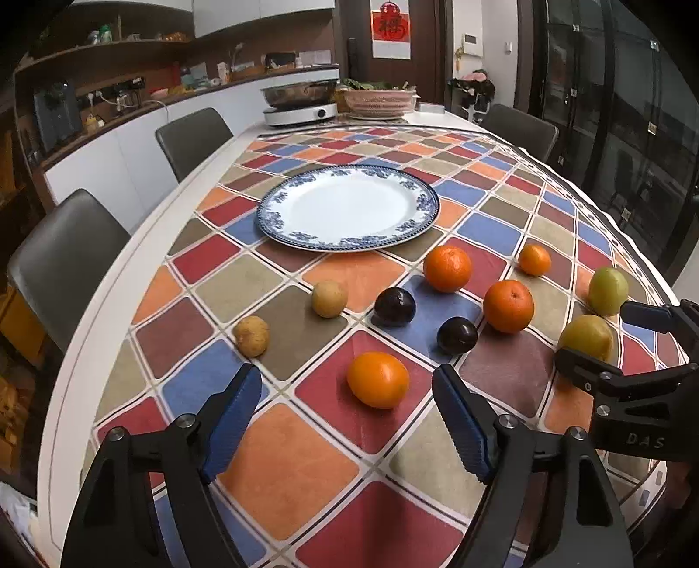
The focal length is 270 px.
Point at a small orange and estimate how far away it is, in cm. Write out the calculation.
Pixel: (378, 379)
Edges: (360, 402), (395, 357)
Apparent span = sqrt((395 - 360)^2 + (402 - 357)^2) = 57 px
Real span: about 3.2 cm
Depth = focal length * real span / apparent span = 270 * 3.2 / 57 = 15.2 cm
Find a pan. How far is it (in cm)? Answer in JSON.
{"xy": [302, 104], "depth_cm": 66.6}
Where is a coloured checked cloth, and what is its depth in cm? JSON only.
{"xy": [305, 471], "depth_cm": 12.6}
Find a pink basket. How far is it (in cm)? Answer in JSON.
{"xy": [377, 102], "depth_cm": 64.0}
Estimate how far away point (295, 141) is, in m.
0.563
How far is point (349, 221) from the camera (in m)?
0.284
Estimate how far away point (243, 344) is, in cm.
16.8
